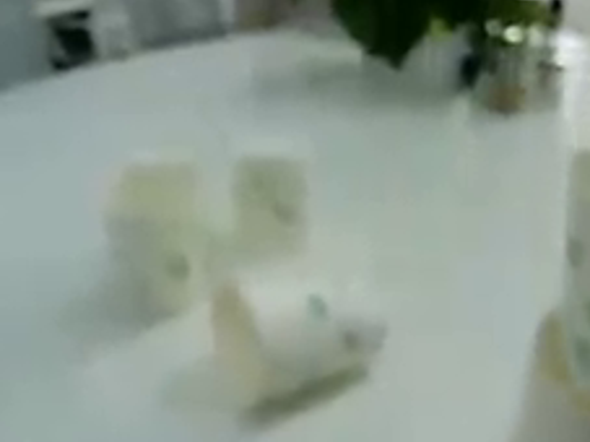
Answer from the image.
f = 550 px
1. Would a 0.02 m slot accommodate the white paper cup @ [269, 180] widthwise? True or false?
false
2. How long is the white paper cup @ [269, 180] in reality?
roughly 0.08 m
